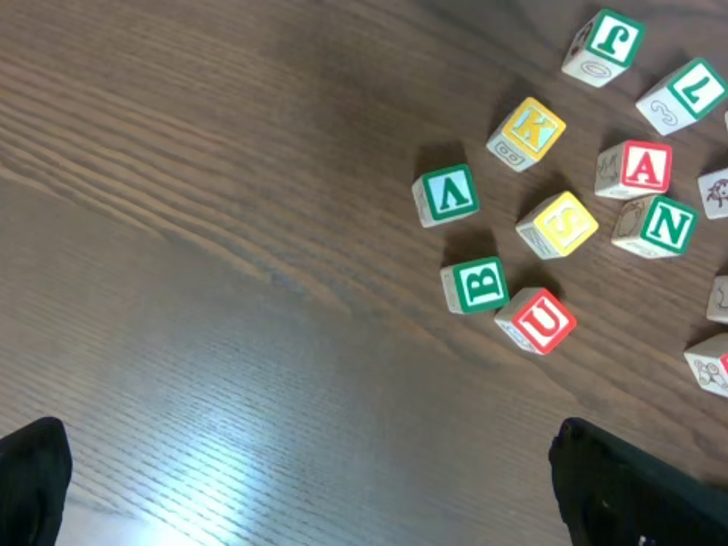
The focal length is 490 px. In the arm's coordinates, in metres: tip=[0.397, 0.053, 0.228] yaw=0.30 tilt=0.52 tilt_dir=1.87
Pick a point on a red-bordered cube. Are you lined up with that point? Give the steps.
Red-bordered cube: at (536, 319)
Where the gripper would land: (302, 346)
Error right in the image: about 0.142 m
Error up in the image: about 0.020 m
Image right, in the arm's axes = (cos(yaw), sin(yaw)) = (cos(0.30), sin(0.30)) = (0.955, 0.296)
Image up, in the arm's axes = (-sin(yaw), cos(yaw)) = (-0.296, 0.955)
Move = error right * image right + error up * image up = 0.142 * (0.955, 0.296) + 0.020 * (-0.296, 0.955) = (0.130, 0.061) m
New position = tip + move = (0.397, 0.053) + (0.130, 0.061) = (0.527, 0.114) m
Distance to move = sqrt(0.130^2 + 0.061^2) = 0.144 m
Lined up (within 0.02 m)? 0.144 >= 0.02, so no
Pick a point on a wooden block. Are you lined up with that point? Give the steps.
Wooden block: at (684, 97)
Where the gripper would land: (302, 346)
Error right in the image: about 0.236 m
Error up in the image: about 0.158 m
Image right, in the arm's axes = (cos(yaw), sin(yaw)) = (cos(0.30), sin(0.30)) = (0.955, 0.296)
Image up, in the arm's axes = (-sin(yaw), cos(yaw)) = (-0.296, 0.955)
Move = error right * image right + error up * image up = 0.236 * (0.955, 0.296) + 0.158 * (-0.296, 0.955) = (0.179, 0.221) m
New position = tip + move = (0.397, 0.053) + (0.179, 0.221) = (0.576, 0.274) m
Distance to move = sqrt(0.179^2 + 0.221^2) = 0.284 m
Lined up (within 0.02 m)? 0.284 >= 0.02, so no
